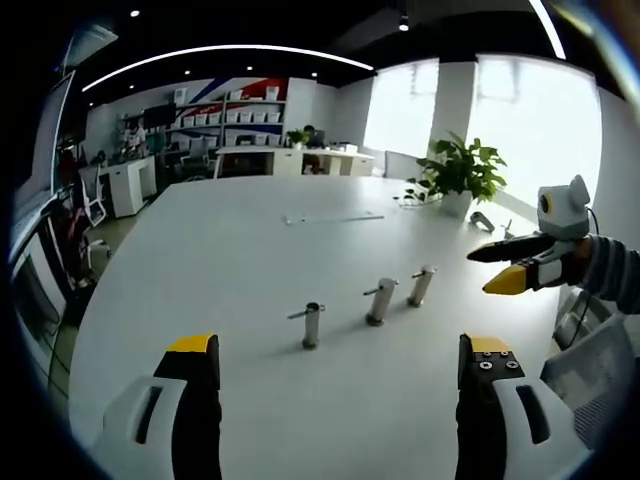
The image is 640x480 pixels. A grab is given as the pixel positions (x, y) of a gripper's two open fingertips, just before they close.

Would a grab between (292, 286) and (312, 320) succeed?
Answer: No

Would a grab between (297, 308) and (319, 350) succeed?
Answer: Yes

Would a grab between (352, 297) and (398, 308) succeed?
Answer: Yes

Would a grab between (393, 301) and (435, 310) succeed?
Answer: No

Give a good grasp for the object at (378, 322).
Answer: [[358, 294], [404, 302]]

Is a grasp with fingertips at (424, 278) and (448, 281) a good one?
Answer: No

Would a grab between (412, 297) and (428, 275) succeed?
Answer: Yes

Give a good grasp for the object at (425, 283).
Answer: [[407, 274], [435, 297]]

